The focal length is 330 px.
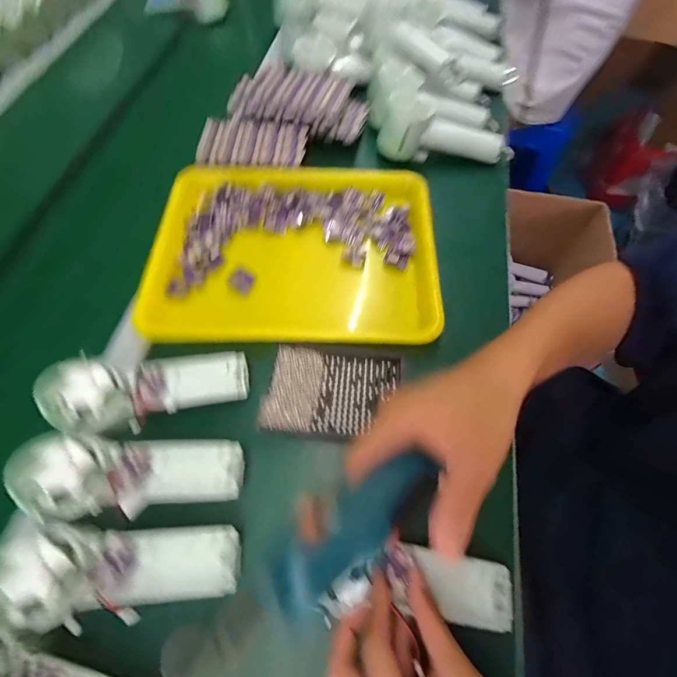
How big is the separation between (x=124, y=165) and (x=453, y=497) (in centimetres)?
109.2

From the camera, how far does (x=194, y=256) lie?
0.392 meters

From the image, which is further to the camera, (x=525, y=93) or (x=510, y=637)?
(x=525, y=93)

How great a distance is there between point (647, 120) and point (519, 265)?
2.453ft

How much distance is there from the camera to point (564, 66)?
2.593 ft

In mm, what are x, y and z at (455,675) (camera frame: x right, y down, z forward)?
(75, 217, 211)

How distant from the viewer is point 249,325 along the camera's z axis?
345 mm

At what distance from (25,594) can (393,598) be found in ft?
0.891

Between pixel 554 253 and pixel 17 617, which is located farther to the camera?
pixel 554 253

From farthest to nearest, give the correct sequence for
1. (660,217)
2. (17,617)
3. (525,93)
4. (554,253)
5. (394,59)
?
(660,217)
(554,253)
(525,93)
(394,59)
(17,617)

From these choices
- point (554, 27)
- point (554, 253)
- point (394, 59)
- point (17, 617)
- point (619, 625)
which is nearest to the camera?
point (17, 617)

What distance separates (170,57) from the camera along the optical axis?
0.736 m

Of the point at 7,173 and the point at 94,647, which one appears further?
the point at 7,173

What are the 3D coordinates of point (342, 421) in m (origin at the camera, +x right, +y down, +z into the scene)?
(0.004, 0.081, 0.319)

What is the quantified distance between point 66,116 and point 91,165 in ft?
0.360

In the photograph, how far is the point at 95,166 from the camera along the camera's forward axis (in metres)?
0.852

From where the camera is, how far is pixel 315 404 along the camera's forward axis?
32.6 centimetres

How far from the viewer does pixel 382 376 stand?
340 millimetres

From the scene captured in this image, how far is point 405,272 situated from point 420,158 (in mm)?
207

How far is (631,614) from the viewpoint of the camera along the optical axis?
37.6cm

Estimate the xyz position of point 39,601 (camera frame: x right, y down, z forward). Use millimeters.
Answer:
(-222, 195, 243)

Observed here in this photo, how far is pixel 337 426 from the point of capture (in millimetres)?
317

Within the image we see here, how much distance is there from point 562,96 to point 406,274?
85.6 centimetres
